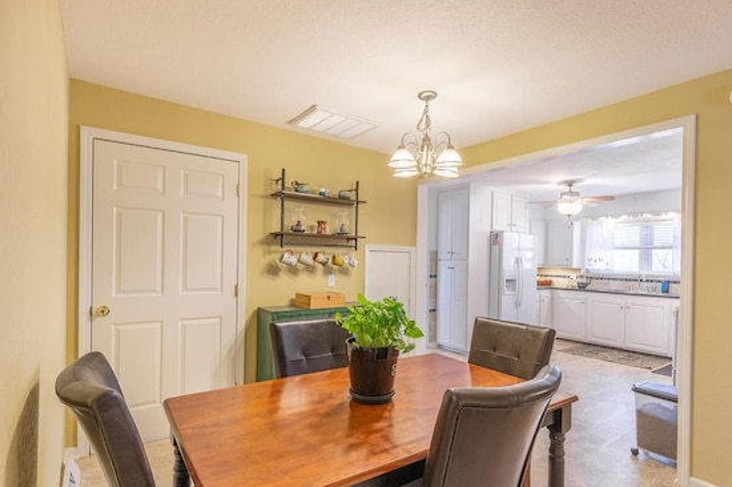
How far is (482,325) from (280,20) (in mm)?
1865

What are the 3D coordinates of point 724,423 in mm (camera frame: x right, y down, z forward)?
(1956, 983, 2131)

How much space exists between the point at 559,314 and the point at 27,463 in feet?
21.3

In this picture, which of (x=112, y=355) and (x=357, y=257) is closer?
(x=112, y=355)

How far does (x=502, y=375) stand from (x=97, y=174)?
8.89ft

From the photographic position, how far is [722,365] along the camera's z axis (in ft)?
7.07

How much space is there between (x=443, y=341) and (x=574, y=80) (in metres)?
3.89

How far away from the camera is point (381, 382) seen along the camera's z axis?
1510 mm

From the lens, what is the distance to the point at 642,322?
528 centimetres

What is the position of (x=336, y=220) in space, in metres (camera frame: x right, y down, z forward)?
(-0.27, -0.21, 3.74)

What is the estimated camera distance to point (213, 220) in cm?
312

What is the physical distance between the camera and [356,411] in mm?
1438

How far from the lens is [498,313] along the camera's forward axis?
5.26 m

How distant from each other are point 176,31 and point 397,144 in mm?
2117

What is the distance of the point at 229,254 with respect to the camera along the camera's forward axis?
10.4ft

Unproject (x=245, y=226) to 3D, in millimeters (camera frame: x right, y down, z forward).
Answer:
(-932, -126, 3246)

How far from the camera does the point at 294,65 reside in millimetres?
2382

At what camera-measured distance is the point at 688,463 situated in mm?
2235

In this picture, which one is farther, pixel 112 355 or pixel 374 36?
pixel 112 355

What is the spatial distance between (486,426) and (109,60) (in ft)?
8.78

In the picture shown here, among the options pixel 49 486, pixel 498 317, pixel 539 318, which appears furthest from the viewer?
pixel 539 318

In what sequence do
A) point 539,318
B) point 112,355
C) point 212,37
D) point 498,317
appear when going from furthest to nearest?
point 539,318 → point 498,317 → point 112,355 → point 212,37

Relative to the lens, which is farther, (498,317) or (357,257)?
(498,317)
